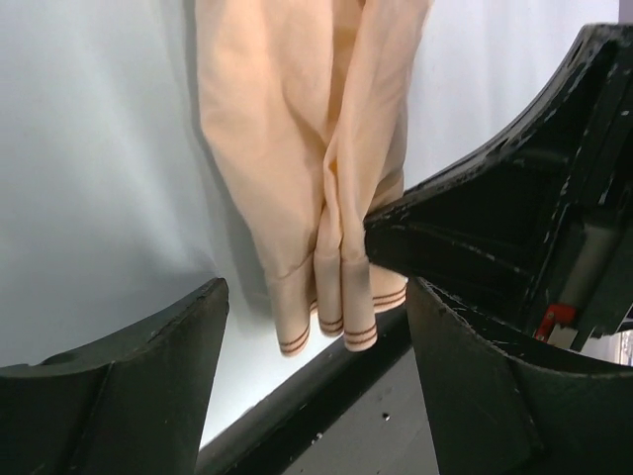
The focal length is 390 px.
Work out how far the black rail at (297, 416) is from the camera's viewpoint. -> around 20.1 cm
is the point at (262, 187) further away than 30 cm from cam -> no
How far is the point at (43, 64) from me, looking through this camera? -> around 10.9 cm
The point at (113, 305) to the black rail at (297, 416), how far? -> around 11.5 cm
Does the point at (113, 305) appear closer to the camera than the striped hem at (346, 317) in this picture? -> yes
